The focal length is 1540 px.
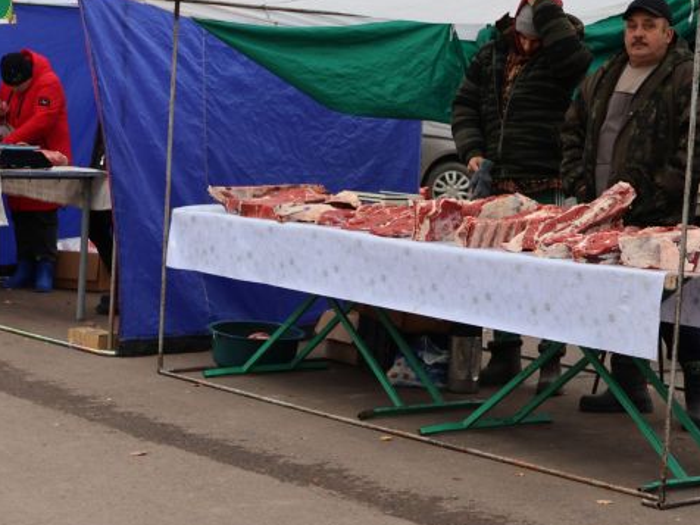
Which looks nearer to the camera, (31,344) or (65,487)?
(65,487)

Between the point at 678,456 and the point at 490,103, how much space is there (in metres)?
2.34

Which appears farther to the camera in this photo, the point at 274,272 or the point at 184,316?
the point at 184,316

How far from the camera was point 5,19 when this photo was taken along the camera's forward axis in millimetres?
10572

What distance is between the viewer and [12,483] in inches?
248

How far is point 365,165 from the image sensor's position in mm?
10457

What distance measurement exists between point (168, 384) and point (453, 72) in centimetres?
277

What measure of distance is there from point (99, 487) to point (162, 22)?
13.3ft

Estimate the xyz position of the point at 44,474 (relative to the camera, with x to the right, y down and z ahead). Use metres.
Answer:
(-1.28, 0.89, 6.45)

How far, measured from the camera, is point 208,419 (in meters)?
7.67

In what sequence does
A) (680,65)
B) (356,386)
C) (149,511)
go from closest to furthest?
(149,511) < (680,65) < (356,386)

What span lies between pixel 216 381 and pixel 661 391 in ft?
9.57

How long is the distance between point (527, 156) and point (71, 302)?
15.3 ft

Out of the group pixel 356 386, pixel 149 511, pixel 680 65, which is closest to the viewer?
pixel 149 511

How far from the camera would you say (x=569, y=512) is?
618 centimetres

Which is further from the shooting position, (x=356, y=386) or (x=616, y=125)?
(x=356, y=386)

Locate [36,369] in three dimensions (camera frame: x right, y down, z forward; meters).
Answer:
(-1.81, 0.62, 8.85)

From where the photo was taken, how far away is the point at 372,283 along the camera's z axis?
7378 mm

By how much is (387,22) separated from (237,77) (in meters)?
1.03

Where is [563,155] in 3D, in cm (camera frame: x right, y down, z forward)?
(107, -54, 771)

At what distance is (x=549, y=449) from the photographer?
7.30 metres

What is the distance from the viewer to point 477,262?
679cm

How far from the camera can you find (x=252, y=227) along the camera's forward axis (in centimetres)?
811
